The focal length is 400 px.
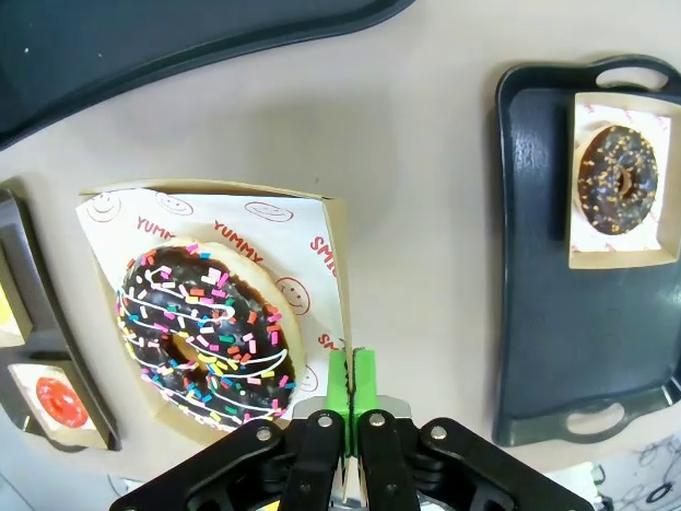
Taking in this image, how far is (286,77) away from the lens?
0.961ft

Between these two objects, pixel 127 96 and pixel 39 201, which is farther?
pixel 39 201

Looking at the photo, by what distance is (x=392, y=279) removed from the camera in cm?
34.8

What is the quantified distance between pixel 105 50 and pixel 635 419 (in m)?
0.745

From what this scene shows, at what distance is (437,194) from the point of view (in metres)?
0.318

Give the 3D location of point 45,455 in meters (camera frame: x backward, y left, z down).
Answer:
(-0.543, 0.574, 0.380)

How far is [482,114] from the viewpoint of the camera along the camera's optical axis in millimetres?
290

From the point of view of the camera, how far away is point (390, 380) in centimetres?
38.5

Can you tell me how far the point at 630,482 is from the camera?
157.8 cm

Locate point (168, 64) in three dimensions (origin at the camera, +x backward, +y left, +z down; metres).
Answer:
(-0.291, 0.147, -0.164)

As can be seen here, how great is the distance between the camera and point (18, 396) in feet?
1.574

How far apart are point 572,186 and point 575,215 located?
0.026 m

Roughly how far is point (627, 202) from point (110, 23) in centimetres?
47.8

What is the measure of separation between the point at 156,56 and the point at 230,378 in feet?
0.936

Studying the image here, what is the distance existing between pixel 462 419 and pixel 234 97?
1.301ft

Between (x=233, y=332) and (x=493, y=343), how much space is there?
0.296m

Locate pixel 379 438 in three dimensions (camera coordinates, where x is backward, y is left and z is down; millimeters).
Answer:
(-93, -10, 46)

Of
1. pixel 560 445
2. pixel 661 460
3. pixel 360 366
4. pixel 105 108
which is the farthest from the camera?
pixel 661 460

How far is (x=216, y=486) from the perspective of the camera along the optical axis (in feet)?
0.262

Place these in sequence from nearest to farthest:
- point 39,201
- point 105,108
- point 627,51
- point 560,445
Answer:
point 627,51 < point 105,108 < point 39,201 < point 560,445

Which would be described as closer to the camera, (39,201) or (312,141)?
(312,141)

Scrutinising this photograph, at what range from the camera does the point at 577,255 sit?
0.302m
